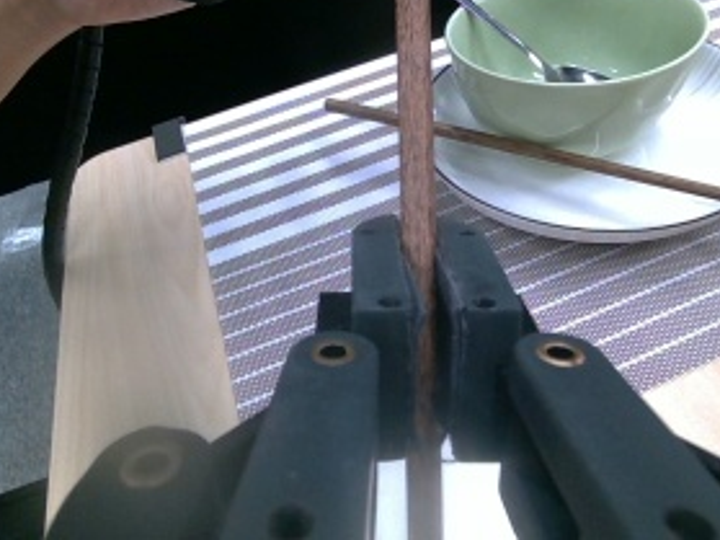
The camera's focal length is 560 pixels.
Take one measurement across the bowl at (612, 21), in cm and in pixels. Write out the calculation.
Actual size ≈ 11.6 cm
Edges: (444, 30), (683, 76)
Size in pixels = √((683 - 444)² + (76 - 30)²) = 243 px
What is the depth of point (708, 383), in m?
0.211
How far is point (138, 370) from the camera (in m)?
0.263
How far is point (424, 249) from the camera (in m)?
0.098
